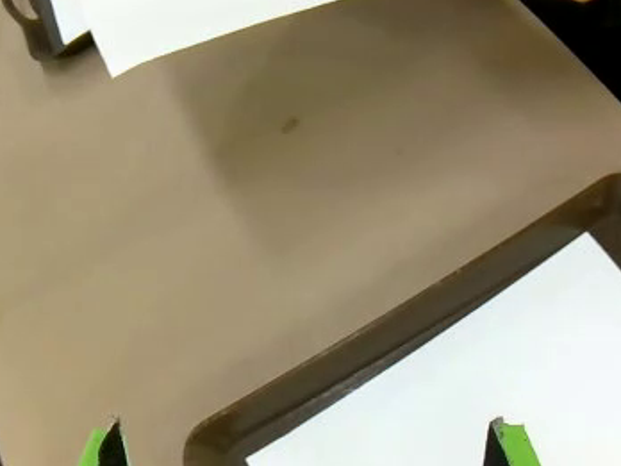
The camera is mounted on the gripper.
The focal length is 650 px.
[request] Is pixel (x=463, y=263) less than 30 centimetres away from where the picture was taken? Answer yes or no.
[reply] no
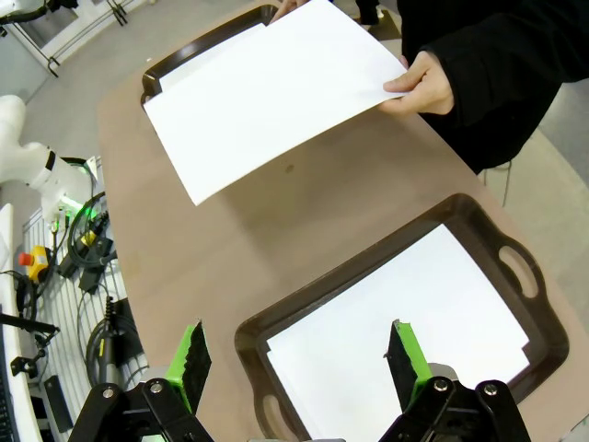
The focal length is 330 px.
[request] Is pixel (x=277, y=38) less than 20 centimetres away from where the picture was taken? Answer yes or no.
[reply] no
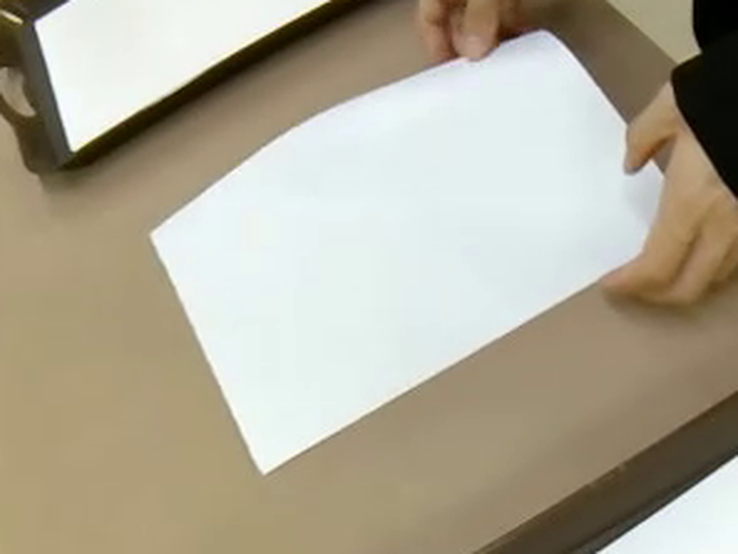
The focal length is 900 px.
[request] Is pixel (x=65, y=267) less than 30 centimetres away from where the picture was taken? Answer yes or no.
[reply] no
